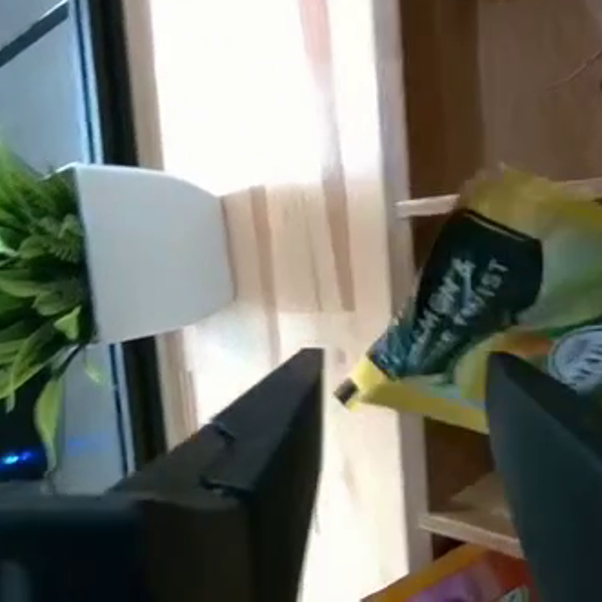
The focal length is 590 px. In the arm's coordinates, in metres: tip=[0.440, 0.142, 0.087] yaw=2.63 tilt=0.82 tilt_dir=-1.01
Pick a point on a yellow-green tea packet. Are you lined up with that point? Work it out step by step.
Yellow-green tea packet: at (541, 319)
Spot straight below the gripper: (461, 373)
Gap right in the image ~ 0.011 m
Gap up in the image ~ 0.012 m
Image right, in the arm's axes = (cos(yaw), sin(yaw)) = (cos(2.63), sin(2.63)) = (-0.872, 0.490)
Image up, in the arm's axes = (-sin(yaw), cos(yaw)) = (-0.490, -0.872)
Move = gap right * image right + gap up * image up = 0.011 * (-0.872, 0.490) + 0.012 * (-0.490, -0.872) = (-0.015, -0.005) m
New position = tip + move = (0.440, 0.142) + (-0.015, -0.005) = (0.425, 0.137) m
Distance to move = sqrt((-0.015)**2 + (-0.005)**2) = 0.016 m
Lined up (within 0.02 m)? 0.016 < 0.02, so yes
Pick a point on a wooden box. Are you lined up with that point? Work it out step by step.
Wooden box: at (597, 111)
Spot straight below the gripper: (461, 373)
Gap right in the image ~ 0.009 m
Gap up in the image ~ 0.062 m
Image right, in the arm's axes = (cos(yaw), sin(yaw)) = (cos(2.63), sin(2.63)) = (-0.872, 0.490)
Image up, in the arm's axes = (-sin(yaw), cos(yaw)) = (-0.490, -0.872)
Move = gap right * image right + gap up * image up = 0.009 * (-0.872, 0.490) + 0.062 * (-0.490, -0.872) = (-0.038, -0.050) m
New position = tip + move = (0.440, 0.142) + (-0.038, -0.050) = (0.402, 0.092) m
Distance to move = sqrt((-0.038)**2 + (-0.050)**2) = 0.063 m
Lined up (within 0.02 m)? 0.063 >= 0.02, so no
